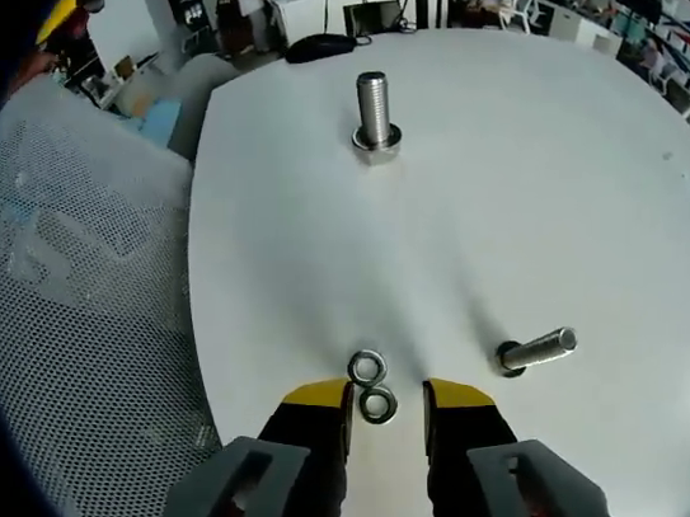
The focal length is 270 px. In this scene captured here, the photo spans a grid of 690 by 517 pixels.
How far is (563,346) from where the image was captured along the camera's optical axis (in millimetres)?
60

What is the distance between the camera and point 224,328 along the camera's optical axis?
0.503 feet

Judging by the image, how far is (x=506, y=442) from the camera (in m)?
0.06

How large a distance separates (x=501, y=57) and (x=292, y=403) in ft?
1.58

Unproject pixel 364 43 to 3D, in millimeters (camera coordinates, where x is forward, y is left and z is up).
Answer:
(337, -19, 352)

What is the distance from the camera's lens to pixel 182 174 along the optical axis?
0.25 m

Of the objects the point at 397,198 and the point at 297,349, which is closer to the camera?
the point at 297,349

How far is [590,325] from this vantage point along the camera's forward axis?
10.7cm

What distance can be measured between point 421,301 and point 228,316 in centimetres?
11.7

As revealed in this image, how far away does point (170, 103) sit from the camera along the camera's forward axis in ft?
1.69

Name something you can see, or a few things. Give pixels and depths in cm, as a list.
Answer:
- white tabletop [559,187]: 15.3 cm
- upright stud [375,116]: 15.7 cm

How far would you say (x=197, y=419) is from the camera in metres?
0.14

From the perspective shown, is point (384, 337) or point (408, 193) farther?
point (408, 193)

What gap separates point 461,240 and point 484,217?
0.03 meters

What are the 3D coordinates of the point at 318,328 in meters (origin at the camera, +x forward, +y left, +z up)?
(0.142, 0.015, -0.038)

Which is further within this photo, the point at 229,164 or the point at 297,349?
the point at 229,164

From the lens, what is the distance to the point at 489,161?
0.571 feet

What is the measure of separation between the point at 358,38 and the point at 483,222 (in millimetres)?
424
